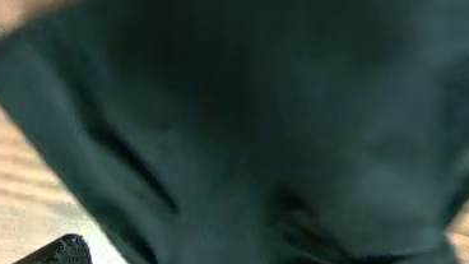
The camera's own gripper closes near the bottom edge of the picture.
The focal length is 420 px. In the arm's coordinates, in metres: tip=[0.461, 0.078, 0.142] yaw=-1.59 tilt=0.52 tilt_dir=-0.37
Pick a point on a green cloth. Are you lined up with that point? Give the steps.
Green cloth: pixel (263, 101)
Spot straight below the gripper: (227, 184)
Error right in the image ≈ 0.016 m
Error up in the image ≈ 0.040 m
Image right, in the arm's axes = (cos(yaw), sin(yaw)) = (cos(-1.59), sin(-1.59)) = (-0.019, -1.000)
Image up, in the arm's axes = (-sin(yaw), cos(yaw)) = (1.000, -0.019)
Move = error right × image right + error up × image up = 0.016 × (-0.019, -1.000) + 0.040 × (1.000, -0.019) = (0.040, -0.017) m
Target = tip + move = (0.461, 0.078) + (0.040, -0.017) = (0.501, 0.061) m
Distance to move = √(0.040² + (-0.017)²) = 0.043 m
Lined up (within 0.02 m)? 0.043 ≥ 0.02, so no
